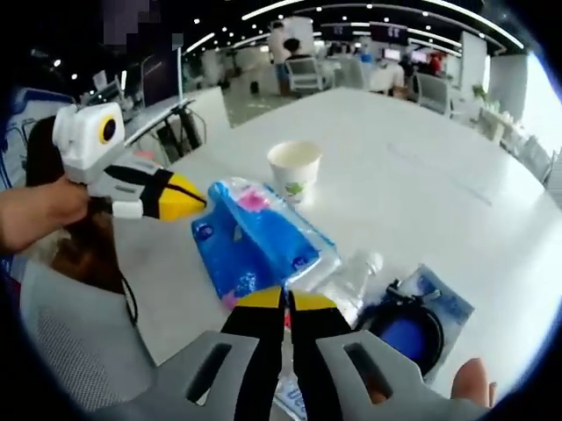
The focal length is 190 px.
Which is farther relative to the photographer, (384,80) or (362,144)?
(384,80)

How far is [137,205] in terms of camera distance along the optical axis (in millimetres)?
132

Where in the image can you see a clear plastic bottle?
(352,279)

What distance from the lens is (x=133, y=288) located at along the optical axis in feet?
0.66

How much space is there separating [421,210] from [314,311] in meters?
0.27

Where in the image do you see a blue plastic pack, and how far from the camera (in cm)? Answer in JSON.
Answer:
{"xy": [258, 241], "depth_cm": 14.4}

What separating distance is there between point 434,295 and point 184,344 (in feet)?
0.94

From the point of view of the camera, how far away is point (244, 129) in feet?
1.76

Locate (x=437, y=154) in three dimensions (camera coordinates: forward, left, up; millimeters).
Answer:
(346, -393, 134)

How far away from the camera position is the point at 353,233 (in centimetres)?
23.7

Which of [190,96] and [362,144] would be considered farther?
[190,96]

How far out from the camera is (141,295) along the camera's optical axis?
195mm

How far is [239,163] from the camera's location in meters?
0.39

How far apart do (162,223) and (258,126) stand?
396 millimetres

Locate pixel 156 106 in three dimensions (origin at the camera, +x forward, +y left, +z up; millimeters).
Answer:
(496, 475, 373)

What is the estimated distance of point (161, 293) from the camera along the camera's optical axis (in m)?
0.20

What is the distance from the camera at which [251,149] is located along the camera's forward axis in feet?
1.42

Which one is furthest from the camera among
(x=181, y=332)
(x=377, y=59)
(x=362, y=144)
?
(x=377, y=59)

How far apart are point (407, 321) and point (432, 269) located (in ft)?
0.28

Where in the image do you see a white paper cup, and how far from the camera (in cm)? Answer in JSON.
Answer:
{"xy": [294, 170], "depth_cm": 22.2}
